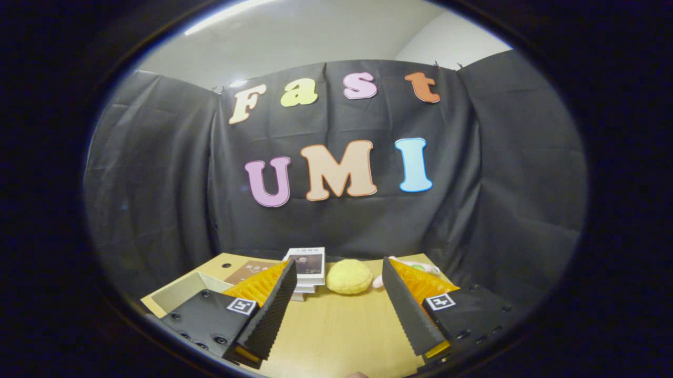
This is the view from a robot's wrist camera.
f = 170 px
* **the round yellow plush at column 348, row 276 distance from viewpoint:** 20.2 inches.
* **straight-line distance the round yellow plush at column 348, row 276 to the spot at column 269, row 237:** 25.3 inches.
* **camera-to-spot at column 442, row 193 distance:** 30.0 inches.
